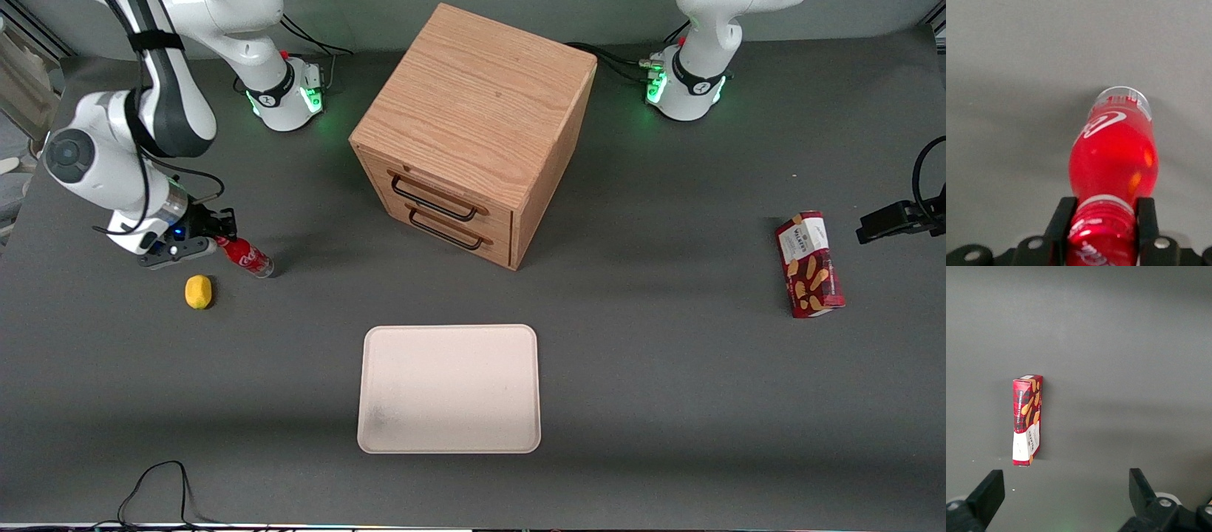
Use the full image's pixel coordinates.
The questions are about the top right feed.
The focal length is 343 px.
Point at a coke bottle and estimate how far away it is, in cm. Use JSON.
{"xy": [1109, 162], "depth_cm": 16.6}
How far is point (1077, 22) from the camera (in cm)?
31.7
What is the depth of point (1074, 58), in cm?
32.5
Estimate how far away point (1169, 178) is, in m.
0.35
